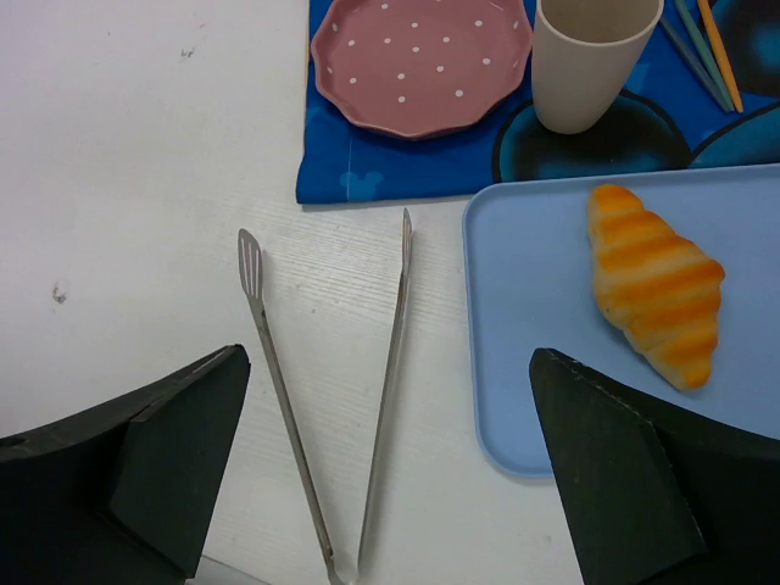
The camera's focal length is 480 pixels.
The beige cup, when compared with the pink plate at x=410, y=67 in the photo, sits on the right.
Which way the pink plate at x=410, y=67 moves to reach the light-blue tray at x=529, y=271, left or right in the image: right.
In this picture, the pink plate at x=410, y=67 is positioned, with respect to the bread, to the left.
